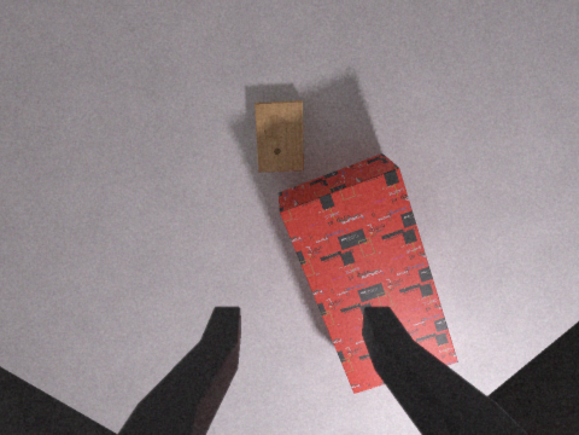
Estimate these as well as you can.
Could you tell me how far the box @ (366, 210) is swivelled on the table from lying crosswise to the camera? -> Roughly 69°.
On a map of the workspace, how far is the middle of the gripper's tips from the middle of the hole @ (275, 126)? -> Roughly 14 mm.
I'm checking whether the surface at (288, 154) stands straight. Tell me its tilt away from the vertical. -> Roughly 90°.
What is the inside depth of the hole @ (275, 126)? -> Roughly 3 mm.
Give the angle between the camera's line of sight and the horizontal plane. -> Roughly 70°.
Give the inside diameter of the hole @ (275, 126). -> Roughly 23 mm.
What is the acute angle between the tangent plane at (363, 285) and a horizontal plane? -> Roughly 0°.
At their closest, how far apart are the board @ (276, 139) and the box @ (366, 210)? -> Roughly 15 mm.
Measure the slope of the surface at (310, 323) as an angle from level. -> Roughly 0°.
